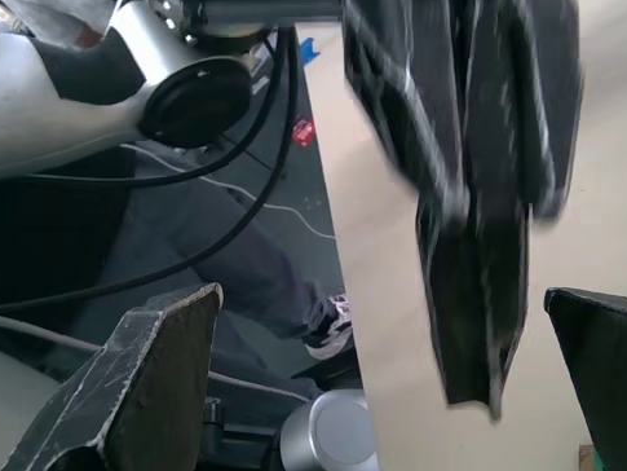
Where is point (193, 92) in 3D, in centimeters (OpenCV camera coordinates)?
(-6.1, -7.3, 26.6)

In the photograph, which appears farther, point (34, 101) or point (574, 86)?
point (34, 101)

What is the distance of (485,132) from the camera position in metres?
0.071

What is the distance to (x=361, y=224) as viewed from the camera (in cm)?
34.2

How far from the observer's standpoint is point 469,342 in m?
0.078

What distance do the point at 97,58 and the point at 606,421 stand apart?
10.50 inches

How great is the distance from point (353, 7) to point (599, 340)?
7.0cm

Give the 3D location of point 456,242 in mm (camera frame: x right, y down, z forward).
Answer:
(20, 1, 70)

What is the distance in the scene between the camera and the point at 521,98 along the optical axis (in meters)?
0.072

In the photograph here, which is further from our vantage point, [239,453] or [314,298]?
[314,298]

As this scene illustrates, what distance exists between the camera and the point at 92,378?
0.068 metres

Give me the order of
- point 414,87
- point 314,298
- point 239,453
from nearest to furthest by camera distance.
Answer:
point 414,87
point 239,453
point 314,298

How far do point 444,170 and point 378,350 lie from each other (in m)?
0.230

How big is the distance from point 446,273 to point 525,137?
0.022 m

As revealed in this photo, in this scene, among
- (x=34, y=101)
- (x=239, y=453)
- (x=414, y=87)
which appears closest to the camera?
(x=414, y=87)

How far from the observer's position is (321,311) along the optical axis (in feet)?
3.376

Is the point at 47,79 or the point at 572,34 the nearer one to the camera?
the point at 572,34

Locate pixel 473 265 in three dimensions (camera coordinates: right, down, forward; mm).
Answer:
(23, 4, 71)

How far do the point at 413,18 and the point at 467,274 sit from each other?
0.040 metres

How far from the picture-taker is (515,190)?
67mm

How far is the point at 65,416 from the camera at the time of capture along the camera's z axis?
6.3cm

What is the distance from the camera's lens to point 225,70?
0.268 m

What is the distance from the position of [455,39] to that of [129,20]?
22.8 centimetres
